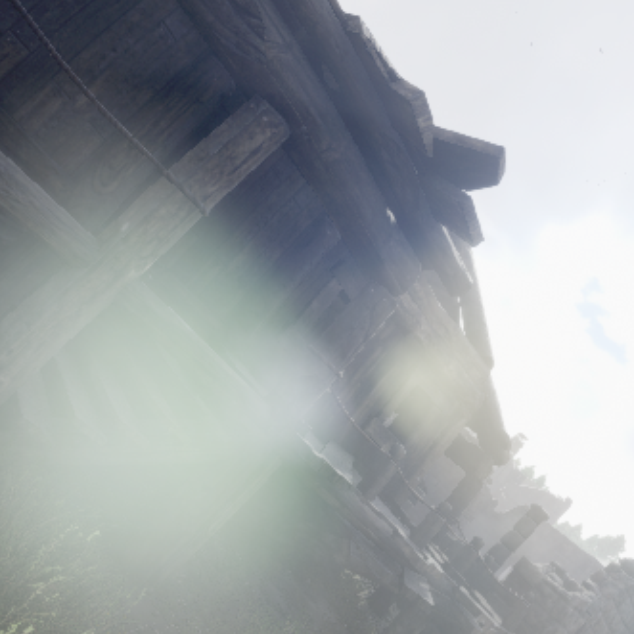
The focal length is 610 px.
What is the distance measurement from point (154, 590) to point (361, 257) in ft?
13.2

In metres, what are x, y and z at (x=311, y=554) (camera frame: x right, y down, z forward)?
(-0.08, 4.25, 10.49)

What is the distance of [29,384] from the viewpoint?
19.5ft

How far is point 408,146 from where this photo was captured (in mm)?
5871

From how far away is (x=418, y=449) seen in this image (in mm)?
10916

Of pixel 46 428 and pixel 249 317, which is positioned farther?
pixel 249 317

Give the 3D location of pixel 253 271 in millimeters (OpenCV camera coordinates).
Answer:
(-792, -550, 8262)

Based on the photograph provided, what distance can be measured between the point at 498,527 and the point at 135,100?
4353 cm

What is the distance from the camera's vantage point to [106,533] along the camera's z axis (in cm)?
633

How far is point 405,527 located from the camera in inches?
377

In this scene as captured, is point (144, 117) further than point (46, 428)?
Yes

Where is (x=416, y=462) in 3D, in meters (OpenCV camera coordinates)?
(1.87, 2.73, 10.99)

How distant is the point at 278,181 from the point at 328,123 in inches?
100

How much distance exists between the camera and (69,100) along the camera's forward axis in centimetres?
670

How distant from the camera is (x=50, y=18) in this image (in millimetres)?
6448

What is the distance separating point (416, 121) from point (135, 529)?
521 cm

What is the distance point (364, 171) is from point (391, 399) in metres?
5.02

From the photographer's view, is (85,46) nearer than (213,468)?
No

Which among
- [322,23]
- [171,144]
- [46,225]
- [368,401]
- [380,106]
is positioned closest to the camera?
[46,225]

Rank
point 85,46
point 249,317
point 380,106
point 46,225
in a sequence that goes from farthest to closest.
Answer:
point 249,317
point 85,46
point 380,106
point 46,225

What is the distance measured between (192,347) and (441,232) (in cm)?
283

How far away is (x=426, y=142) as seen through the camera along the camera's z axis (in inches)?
198

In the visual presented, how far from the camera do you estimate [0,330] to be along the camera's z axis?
194 inches
